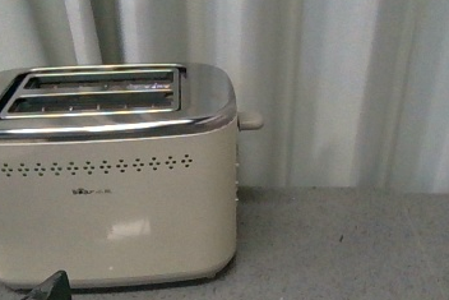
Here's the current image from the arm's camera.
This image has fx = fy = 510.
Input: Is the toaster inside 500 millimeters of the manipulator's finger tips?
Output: Yes.
